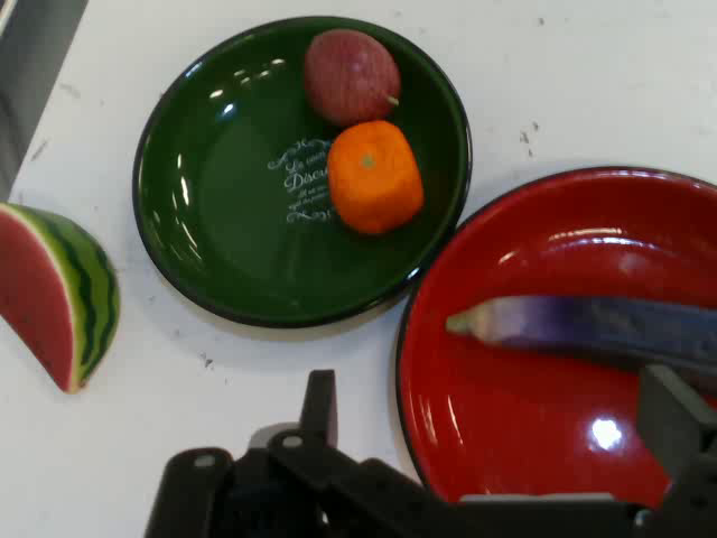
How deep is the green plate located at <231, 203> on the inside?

About 3.0 centimetres

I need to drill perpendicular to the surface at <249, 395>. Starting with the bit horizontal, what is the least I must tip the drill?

About 90 deg

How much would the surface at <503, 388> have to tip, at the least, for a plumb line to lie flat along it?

About 89 deg

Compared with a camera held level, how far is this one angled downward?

About 68 deg

